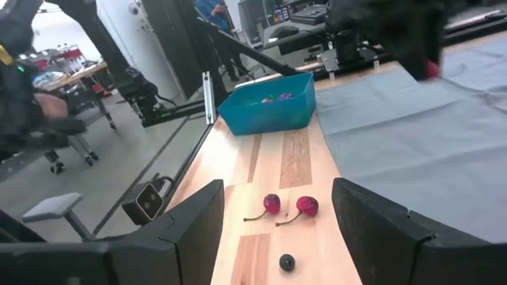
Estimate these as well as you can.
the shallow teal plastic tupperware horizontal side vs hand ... left
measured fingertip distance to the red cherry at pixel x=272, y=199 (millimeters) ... 214
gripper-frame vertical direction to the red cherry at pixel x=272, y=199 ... down
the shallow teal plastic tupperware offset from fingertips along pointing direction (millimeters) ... 396
